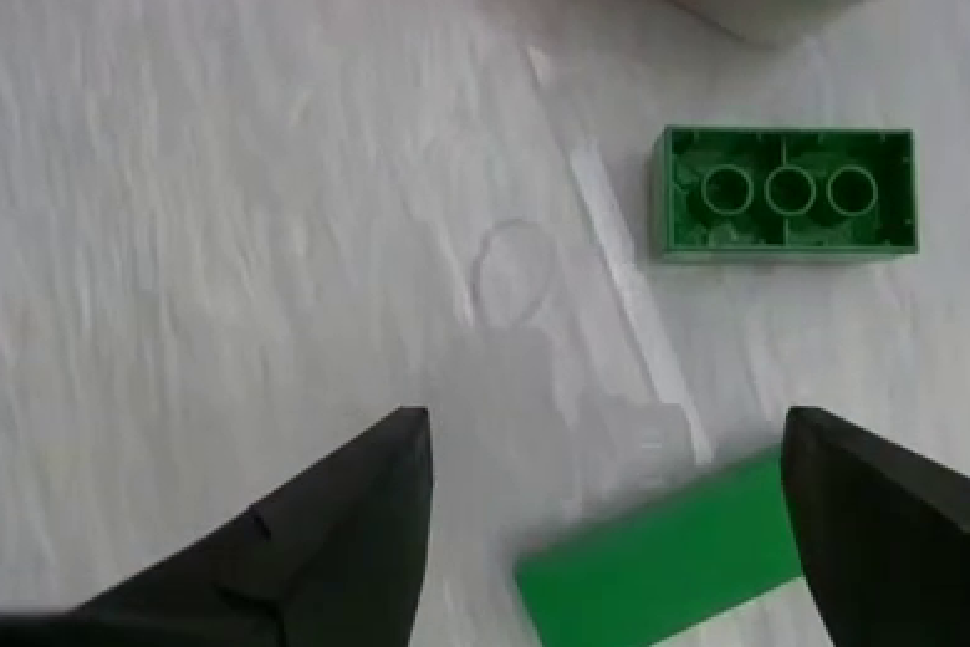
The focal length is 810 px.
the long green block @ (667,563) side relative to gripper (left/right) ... right
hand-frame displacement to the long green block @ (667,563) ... right 2.5 cm, down 7.4 cm, forward 7.1 cm
